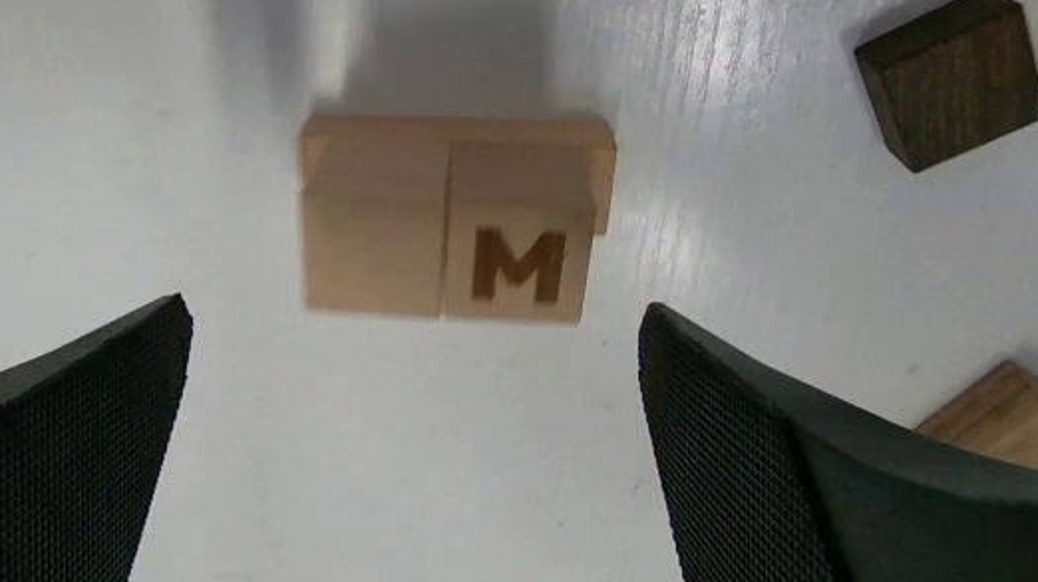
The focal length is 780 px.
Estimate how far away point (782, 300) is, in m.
0.22
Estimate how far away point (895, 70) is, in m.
0.17
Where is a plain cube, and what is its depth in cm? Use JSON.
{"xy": [374, 197], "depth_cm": 15.8}
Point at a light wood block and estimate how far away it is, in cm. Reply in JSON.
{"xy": [519, 201], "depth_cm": 15.9}
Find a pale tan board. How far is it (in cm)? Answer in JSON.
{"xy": [591, 136], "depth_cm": 18.6}
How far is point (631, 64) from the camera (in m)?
0.18
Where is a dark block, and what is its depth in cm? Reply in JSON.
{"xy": [953, 78], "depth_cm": 16.7}
